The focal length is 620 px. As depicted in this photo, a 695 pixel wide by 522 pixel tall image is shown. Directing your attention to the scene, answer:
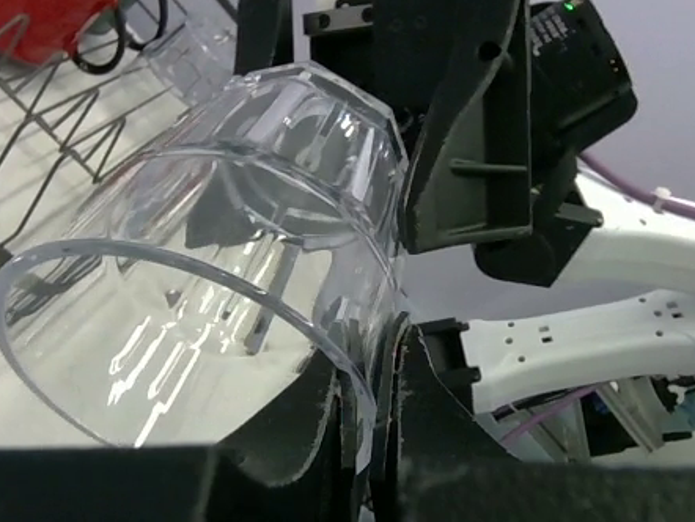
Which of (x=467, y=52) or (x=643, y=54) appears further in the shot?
(x=643, y=54)

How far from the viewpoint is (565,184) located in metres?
0.327

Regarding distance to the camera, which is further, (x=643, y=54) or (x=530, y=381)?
(x=643, y=54)

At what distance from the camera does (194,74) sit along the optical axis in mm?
672

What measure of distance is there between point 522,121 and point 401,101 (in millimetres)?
49

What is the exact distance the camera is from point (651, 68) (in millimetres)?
640

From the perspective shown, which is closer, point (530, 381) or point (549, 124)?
point (549, 124)

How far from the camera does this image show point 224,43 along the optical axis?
0.703m

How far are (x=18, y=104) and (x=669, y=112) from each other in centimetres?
63.5

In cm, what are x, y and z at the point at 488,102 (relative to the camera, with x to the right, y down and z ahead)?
(5.0, -5.7, 21.6)

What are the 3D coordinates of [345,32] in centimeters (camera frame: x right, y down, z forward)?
(-0.1, -9.3, 25.1)

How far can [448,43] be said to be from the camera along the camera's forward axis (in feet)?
0.743

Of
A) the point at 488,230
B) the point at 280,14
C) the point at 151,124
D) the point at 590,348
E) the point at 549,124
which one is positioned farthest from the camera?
the point at 151,124

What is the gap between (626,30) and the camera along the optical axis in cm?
62.8

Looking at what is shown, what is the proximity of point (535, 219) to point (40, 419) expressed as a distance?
1.021 feet

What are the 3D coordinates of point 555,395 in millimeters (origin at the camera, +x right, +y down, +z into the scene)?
(166, 107, 474)

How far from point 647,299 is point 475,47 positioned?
346mm

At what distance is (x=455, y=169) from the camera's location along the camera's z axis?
7.87 inches

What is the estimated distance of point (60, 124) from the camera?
1.650ft

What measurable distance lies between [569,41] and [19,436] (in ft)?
1.184

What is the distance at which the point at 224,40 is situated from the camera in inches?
27.70

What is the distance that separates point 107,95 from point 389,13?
16.06 inches

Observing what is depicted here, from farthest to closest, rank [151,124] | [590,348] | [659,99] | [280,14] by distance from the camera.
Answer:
[659,99], [151,124], [590,348], [280,14]
